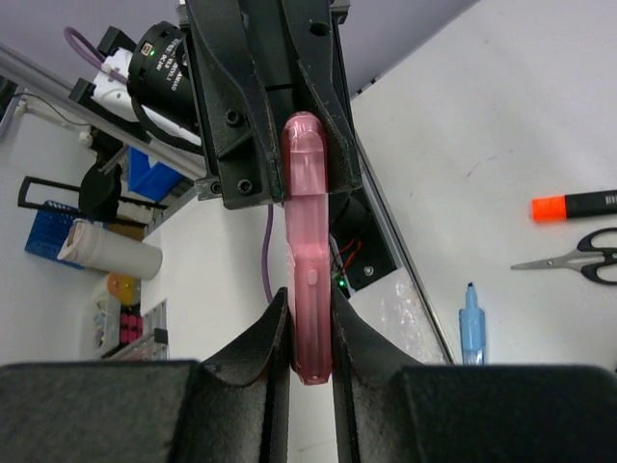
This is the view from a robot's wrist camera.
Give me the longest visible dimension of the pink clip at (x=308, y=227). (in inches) 3.2
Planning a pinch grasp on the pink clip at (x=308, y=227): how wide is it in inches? 0.5
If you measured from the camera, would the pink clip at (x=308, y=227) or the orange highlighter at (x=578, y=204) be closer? pink clip
